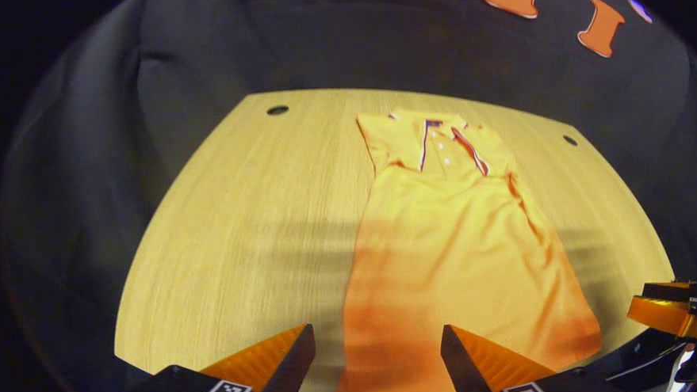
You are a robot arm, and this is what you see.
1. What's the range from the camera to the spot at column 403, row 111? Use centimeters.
57.6
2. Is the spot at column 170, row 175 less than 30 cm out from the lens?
No.
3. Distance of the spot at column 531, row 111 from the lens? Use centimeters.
60.4
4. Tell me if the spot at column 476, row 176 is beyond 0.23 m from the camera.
Yes.
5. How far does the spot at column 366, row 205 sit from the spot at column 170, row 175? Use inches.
24.8
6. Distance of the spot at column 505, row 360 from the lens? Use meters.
0.077
